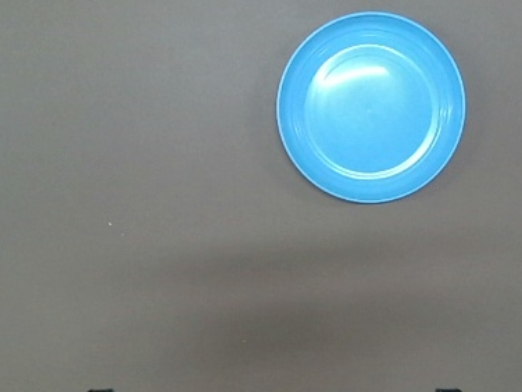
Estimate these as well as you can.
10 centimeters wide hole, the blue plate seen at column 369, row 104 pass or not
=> no
